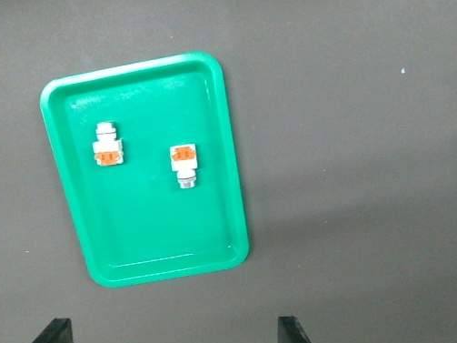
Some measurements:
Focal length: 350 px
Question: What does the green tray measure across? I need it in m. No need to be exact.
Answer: 0.27 m

